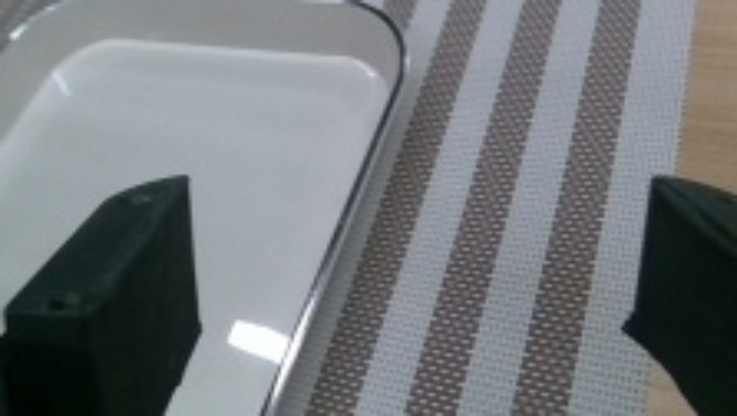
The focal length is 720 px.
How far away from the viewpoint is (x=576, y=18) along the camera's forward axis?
20.9cm

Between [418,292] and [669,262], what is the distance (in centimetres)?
8.9

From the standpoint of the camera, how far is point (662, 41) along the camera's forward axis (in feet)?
0.64

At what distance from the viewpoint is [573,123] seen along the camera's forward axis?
0.19 meters

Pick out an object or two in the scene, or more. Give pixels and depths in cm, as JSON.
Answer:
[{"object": "plate", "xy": [140, 160], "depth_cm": 22.5}, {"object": "placemat", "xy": [537, 117], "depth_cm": 19.4}]

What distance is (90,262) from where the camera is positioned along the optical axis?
0.243ft

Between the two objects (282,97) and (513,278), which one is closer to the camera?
(513,278)

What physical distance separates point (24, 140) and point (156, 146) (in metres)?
0.06

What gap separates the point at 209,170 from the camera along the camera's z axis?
215 mm

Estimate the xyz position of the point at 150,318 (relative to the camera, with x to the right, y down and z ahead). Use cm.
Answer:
(-2.4, 1.2, 7.9)

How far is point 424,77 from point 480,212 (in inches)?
2.01

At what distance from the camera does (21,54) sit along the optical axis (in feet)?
0.82

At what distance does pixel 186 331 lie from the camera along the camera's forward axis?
8.9 cm

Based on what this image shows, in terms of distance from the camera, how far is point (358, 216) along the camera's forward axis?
192 mm

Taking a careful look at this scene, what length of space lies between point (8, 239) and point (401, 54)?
134mm

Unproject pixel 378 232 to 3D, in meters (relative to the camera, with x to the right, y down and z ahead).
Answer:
(0.002, 0.006, 0.188)

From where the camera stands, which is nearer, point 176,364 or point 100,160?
point 176,364

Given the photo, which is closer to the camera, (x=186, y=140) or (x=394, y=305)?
(x=394, y=305)
